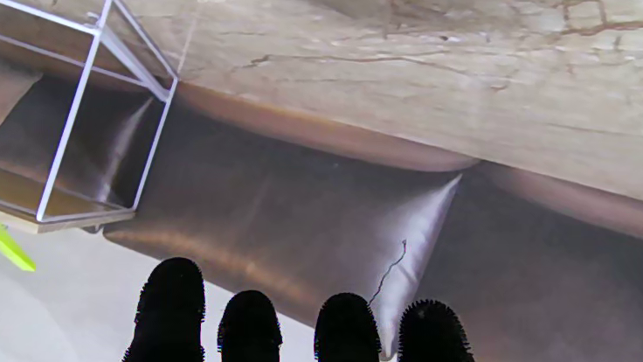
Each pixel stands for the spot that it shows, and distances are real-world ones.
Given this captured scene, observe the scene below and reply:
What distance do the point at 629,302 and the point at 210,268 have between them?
394mm

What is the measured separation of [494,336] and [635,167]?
17.9cm

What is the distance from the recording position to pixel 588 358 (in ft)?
1.398

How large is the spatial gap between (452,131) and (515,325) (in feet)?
0.601

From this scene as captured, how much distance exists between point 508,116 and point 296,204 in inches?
9.49

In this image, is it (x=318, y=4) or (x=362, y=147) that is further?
(x=362, y=147)

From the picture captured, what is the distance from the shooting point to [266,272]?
50.4cm

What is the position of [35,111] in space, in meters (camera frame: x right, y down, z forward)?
(-0.411, -0.101, 0.648)

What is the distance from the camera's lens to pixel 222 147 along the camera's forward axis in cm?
55.8

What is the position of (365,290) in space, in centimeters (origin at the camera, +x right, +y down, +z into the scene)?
(4.2, 10.9, 47.7)

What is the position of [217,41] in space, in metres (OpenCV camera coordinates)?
(-0.083, -0.109, 0.377)

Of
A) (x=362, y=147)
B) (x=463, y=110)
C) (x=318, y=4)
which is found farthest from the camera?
(x=362, y=147)

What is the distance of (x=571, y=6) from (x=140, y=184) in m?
0.493

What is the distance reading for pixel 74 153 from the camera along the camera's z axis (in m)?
0.609

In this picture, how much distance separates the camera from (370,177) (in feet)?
1.676

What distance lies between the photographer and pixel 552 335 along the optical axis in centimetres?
43.6

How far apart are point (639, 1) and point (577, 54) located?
0.050 metres

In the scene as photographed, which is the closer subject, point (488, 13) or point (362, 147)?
point (488, 13)

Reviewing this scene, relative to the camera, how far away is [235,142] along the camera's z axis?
0.556m

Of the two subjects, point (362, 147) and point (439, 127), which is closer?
point (439, 127)

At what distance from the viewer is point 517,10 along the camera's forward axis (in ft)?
0.681

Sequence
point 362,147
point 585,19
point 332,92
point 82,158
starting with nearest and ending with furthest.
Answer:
point 585,19
point 332,92
point 362,147
point 82,158

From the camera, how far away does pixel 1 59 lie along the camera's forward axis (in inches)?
27.33
